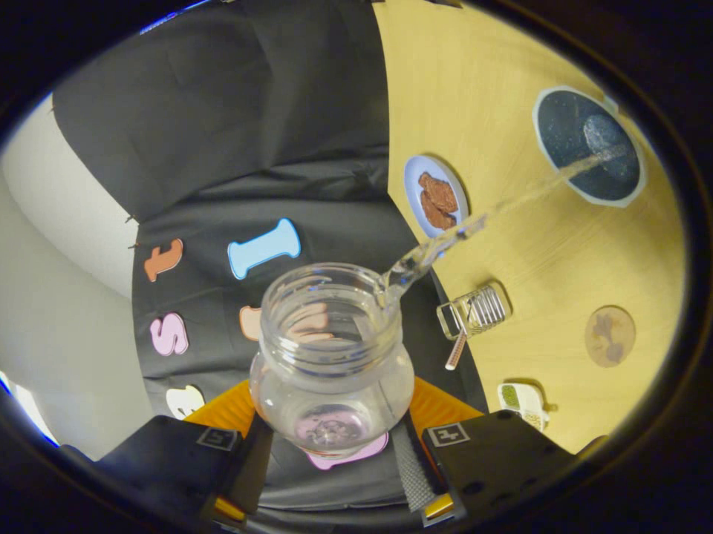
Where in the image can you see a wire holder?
(474, 314)

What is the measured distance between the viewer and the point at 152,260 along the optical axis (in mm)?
970

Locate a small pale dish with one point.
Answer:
(522, 402)

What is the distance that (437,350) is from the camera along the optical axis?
65.0 centimetres

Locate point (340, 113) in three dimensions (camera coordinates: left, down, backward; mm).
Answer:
(45, -666, -740)

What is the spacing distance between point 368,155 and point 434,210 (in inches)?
23.70

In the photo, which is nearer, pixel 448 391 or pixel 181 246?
pixel 448 391

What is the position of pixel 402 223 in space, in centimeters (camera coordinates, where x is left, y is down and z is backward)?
(-15.4, -16.7, -79.5)

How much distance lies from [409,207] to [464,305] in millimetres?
389

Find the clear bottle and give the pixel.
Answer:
[334, 356]

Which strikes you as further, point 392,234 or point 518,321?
point 392,234

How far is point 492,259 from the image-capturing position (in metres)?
0.359

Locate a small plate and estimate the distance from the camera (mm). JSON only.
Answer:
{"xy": [436, 196], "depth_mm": 426}

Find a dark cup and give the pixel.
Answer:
(590, 144)

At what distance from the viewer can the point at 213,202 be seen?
38.99 inches

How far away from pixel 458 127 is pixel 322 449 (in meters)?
0.423

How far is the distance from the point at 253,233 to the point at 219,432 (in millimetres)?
932

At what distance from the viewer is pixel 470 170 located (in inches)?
12.40

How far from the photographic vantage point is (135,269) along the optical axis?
97.4cm

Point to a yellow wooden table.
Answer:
[522,89]

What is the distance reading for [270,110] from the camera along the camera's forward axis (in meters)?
0.666

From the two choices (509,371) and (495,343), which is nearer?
(509,371)

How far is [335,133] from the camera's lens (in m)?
0.842
